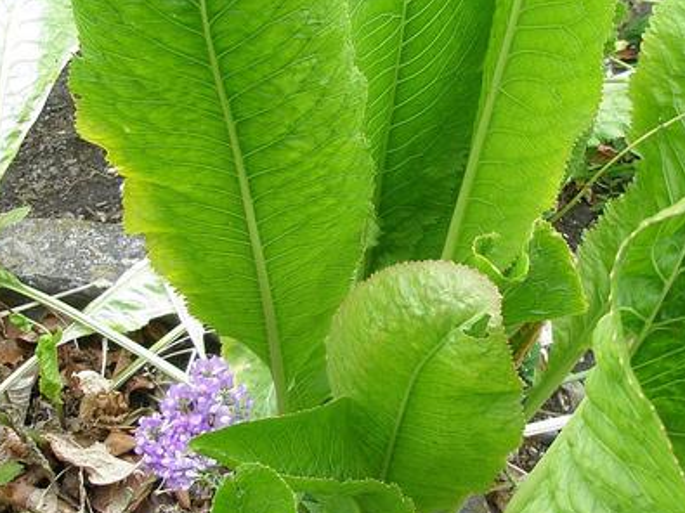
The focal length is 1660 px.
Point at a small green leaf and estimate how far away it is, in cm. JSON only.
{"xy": [429, 378], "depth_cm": 96.4}
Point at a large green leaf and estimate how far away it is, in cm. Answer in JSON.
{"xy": [222, 68], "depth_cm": 97.2}
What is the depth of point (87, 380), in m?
1.386
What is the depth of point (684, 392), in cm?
100.4
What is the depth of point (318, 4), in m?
0.958
